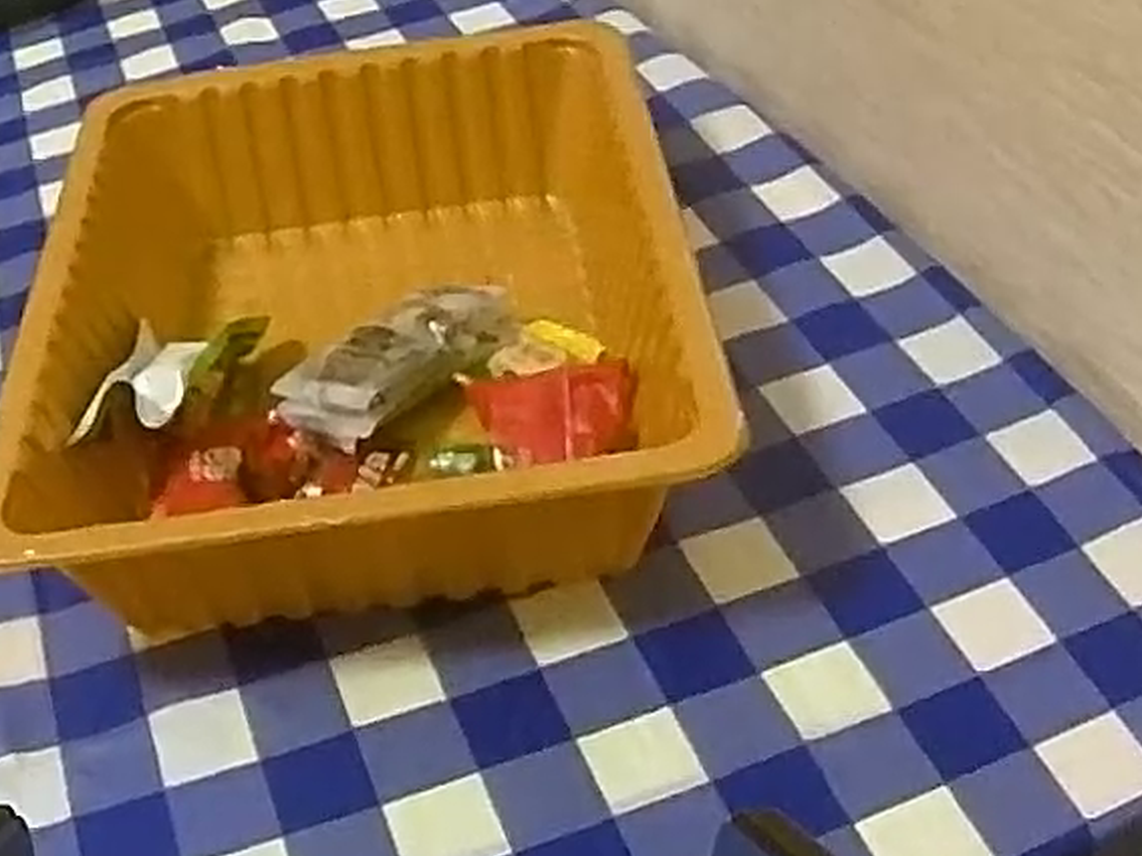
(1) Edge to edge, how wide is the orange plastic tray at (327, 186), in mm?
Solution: 211 millimeters
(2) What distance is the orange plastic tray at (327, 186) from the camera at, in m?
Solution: 0.602 meters
